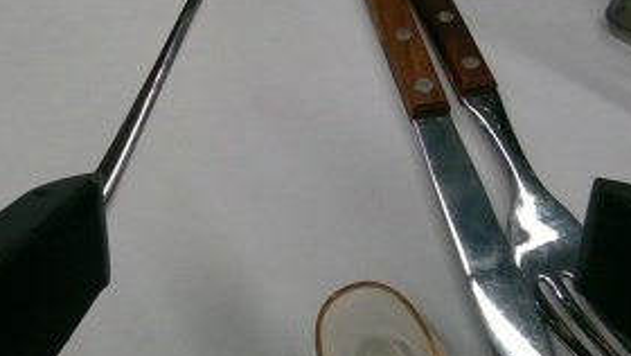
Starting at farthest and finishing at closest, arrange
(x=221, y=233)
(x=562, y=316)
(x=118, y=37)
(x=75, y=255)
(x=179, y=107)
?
(x=118, y=37) → (x=179, y=107) → (x=221, y=233) → (x=562, y=316) → (x=75, y=255)

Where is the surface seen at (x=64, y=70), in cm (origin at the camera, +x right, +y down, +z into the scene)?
(-10.5, -4.5, 19.6)

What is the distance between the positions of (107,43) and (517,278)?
180mm

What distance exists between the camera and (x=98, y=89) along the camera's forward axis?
7.40 inches

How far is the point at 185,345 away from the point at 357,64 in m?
0.115

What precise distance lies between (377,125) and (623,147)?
0.076 m

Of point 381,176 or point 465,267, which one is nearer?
point 465,267

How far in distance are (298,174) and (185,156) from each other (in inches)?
1.57

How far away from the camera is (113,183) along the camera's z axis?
0.160 m

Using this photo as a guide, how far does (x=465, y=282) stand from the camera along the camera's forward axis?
133 millimetres

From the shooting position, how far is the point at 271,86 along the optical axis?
0.181 metres

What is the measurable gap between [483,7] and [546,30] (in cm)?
2.6

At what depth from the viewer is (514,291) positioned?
0.129 metres

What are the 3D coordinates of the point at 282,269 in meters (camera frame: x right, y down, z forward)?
(-0.009, 0.025, 0.138)

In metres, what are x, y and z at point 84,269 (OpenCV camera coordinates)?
(-0.036, 0.014, 0.074)

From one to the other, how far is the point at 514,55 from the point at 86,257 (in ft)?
0.539

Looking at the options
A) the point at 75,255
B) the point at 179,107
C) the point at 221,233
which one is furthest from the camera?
the point at 179,107

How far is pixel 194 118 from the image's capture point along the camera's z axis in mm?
175

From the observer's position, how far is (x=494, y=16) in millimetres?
196

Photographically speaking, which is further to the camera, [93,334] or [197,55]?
[197,55]

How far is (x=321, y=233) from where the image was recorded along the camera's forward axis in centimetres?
14.4

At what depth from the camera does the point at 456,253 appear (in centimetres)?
13.8
